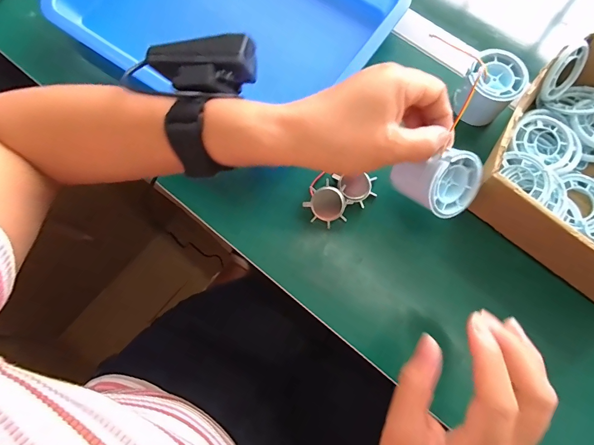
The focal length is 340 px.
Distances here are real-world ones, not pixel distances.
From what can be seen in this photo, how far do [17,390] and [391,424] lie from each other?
20.7cm

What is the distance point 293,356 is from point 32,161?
0.317m

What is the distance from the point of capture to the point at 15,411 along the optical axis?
18.0 centimetres

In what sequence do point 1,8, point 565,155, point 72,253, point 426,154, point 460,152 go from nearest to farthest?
point 426,154 < point 460,152 < point 565,155 < point 1,8 < point 72,253

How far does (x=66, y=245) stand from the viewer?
2.704 ft

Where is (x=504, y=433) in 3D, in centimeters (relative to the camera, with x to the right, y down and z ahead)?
(10.9, 10.9, 17.5)

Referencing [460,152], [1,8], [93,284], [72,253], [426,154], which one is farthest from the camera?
[93,284]

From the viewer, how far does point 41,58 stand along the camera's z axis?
0.424 metres

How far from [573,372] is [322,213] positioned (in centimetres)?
34.9

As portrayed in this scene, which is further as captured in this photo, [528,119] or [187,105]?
[528,119]

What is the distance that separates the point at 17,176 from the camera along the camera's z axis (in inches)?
10.12

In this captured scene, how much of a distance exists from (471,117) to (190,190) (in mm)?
302

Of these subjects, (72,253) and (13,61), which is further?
(72,253)

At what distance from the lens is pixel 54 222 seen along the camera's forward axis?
76.9cm

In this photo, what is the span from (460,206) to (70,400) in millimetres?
292

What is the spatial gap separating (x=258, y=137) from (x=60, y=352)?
3.465ft

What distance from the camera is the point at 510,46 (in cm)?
36.6

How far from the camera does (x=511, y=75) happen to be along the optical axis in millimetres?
302

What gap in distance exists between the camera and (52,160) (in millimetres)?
261

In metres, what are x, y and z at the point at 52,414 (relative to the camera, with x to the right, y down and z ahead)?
(-0.122, 0.096, 0.192)

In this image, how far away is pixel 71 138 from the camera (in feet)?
0.820

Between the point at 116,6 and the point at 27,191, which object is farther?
the point at 116,6

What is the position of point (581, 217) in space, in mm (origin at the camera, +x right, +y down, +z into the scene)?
(271, -5, 301)
